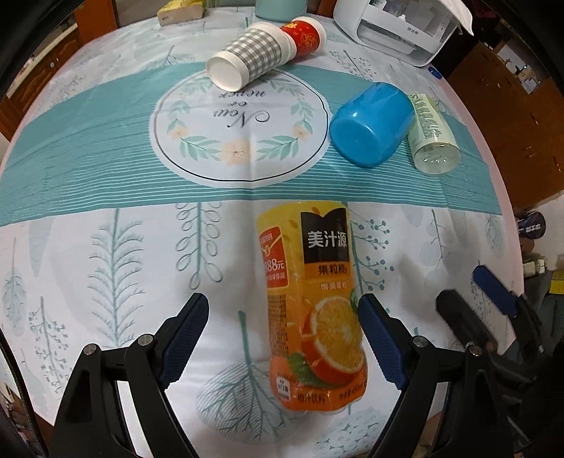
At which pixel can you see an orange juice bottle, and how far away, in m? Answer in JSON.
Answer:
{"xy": [313, 302], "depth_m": 0.108}

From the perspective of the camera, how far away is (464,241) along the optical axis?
0.719 ft

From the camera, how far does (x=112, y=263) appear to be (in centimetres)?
14.4

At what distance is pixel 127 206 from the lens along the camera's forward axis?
158 millimetres

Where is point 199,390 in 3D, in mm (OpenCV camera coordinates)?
(-64, 120, 133)

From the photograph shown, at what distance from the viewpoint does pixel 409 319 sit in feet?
0.583

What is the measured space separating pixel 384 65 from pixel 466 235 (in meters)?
0.367

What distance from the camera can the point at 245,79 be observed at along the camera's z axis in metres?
0.186

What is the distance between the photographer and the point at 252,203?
178 millimetres

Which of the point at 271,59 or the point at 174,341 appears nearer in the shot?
the point at 174,341

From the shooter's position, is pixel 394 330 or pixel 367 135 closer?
pixel 394 330

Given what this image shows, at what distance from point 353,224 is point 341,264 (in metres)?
0.085

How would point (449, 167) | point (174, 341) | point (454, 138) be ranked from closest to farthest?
1. point (174, 341)
2. point (454, 138)
3. point (449, 167)

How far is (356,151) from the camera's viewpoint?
0.613 ft

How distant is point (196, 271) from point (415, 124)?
0.286 meters

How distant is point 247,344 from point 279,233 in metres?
0.092

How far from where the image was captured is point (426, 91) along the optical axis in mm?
315

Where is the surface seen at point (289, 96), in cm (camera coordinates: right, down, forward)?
(1.0, -17.1, 21.8)
